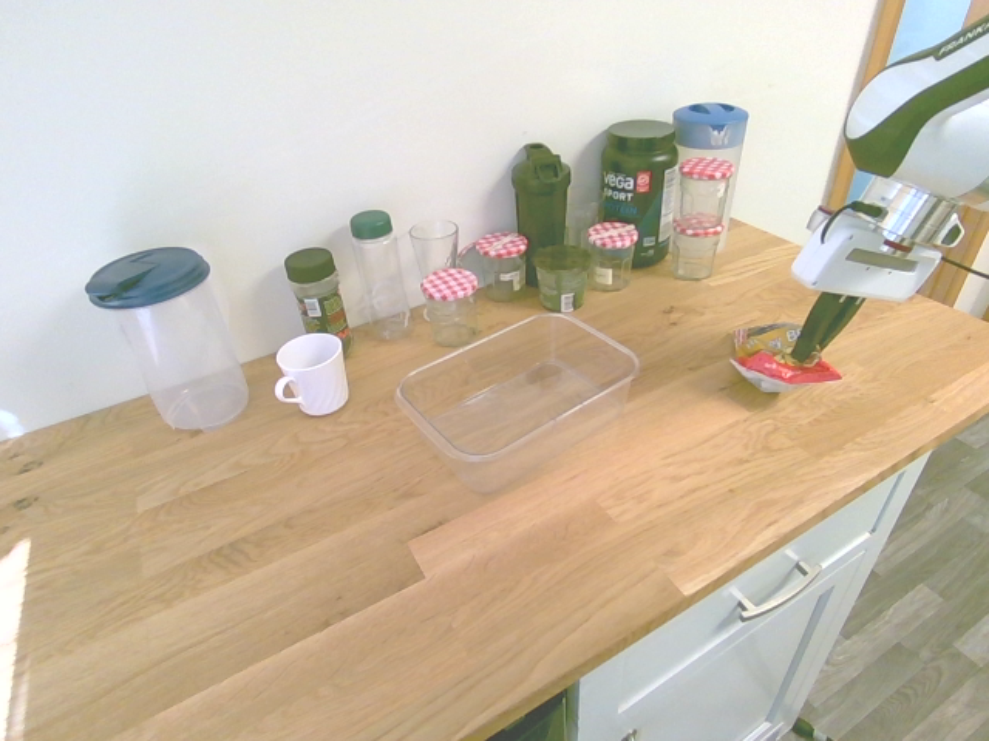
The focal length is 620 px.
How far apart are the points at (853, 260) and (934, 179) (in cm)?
12.3
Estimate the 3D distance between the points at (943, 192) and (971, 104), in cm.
10.8
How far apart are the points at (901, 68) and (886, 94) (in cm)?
2.4
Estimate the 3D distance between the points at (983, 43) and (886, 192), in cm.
20.9
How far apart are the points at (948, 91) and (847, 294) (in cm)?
26.9
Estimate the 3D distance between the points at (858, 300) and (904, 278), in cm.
5.7
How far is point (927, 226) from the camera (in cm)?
62.9
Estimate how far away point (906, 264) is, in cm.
69.9
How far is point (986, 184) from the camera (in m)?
0.53
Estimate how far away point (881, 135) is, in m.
0.53
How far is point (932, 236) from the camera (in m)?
0.64
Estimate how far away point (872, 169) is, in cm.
55.7
